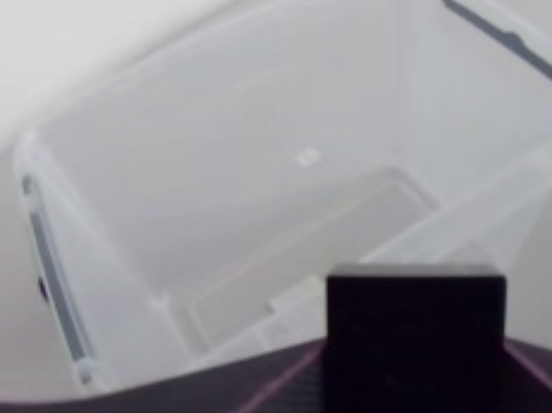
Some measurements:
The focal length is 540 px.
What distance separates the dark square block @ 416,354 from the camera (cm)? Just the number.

9.7

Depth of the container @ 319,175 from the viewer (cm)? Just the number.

41.3

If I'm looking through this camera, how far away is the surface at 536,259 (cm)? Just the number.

37.1

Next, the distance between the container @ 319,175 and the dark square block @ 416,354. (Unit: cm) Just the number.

32.0

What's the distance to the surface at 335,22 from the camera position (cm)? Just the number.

33.3

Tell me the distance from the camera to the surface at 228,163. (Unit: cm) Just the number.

36.3

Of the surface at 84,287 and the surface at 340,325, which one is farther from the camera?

surface at 84,287

